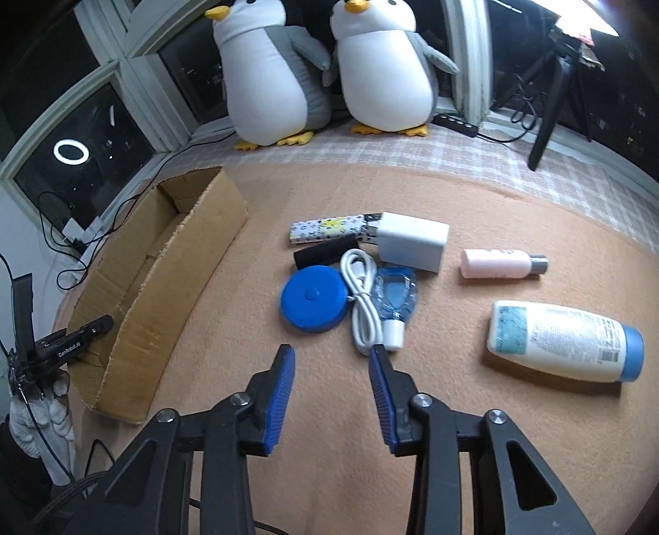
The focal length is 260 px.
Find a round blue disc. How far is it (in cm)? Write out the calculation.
Position in the image: (314, 296)
Opposite edges: (314, 265), (314, 332)
Span in the image = 332 - 265 = 67 px
Actual span ≈ 5.0 cm
Distance from the camera = focal length * actual span / span in the image = 260 * 5.0 / 67 = 19.4 cm
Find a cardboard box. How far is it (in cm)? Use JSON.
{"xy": [149, 277], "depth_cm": 15.9}
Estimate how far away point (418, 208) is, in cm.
21.2
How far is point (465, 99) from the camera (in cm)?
25.0
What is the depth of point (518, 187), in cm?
19.8
